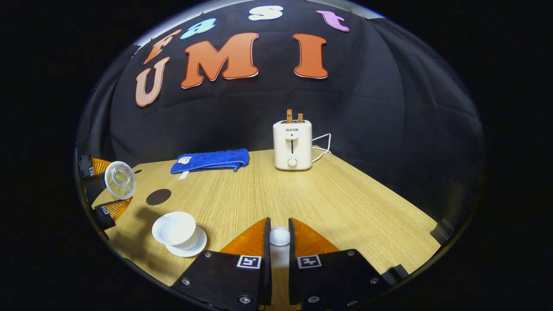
1. The cream toaster at (292, 144) is further than the wooden table at (354, 203) by how much?
16.4 centimetres
2. Looking at this photo, what's the depth of the surface at (332, 87)?
54.5 centimetres
3. From where this photo was taken, how far away is the small white teacup lid at (279, 236)?
10.9 centimetres
4. How far is the folded blue towel at (211, 160) from me, looking through this camera?
49.1 centimetres
5. How far does the camera sit from the surface at (392, 165)?
52.3 centimetres
6. Which would the camera see as farther away: the surface at (342, 210) or the surface at (284, 153)?
the surface at (284, 153)
